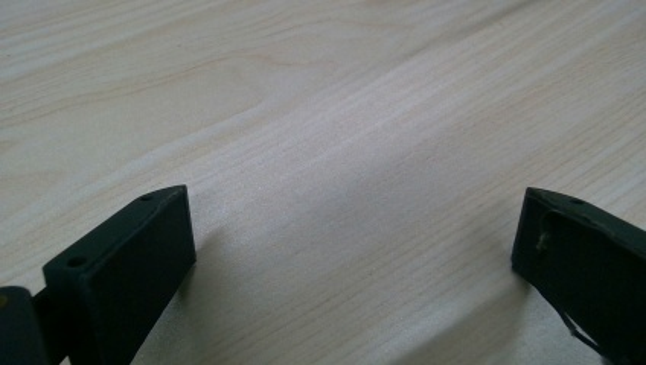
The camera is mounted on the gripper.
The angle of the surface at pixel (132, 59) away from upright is 90 degrees.
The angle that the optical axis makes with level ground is 63 degrees.
